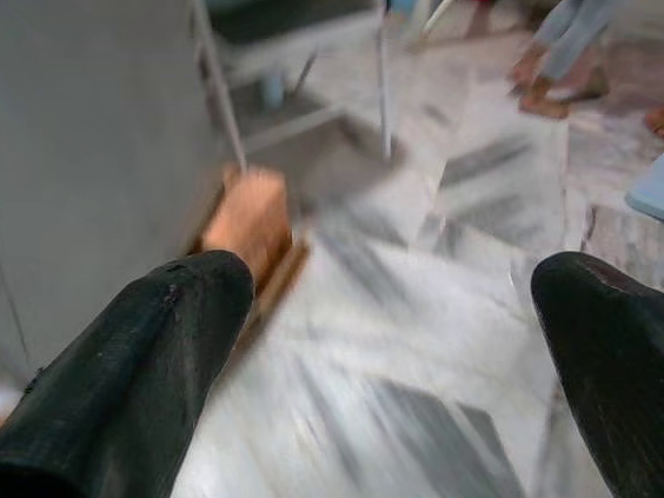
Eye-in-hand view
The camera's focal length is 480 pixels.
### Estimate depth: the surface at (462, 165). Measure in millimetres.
1217 millimetres

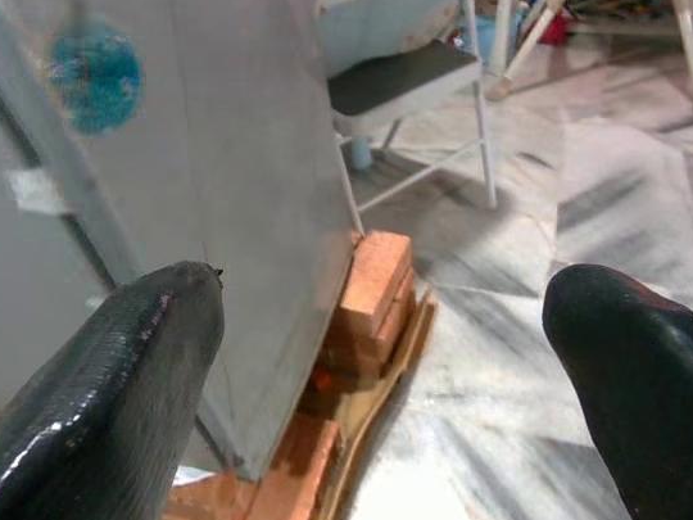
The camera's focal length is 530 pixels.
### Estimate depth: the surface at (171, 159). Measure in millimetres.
419 millimetres

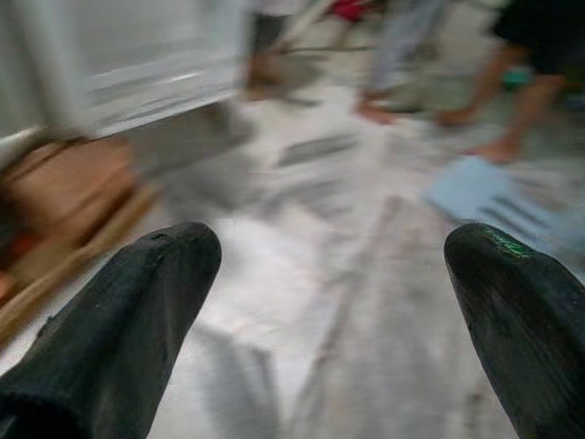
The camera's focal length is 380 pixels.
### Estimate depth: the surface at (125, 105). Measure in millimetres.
815 millimetres

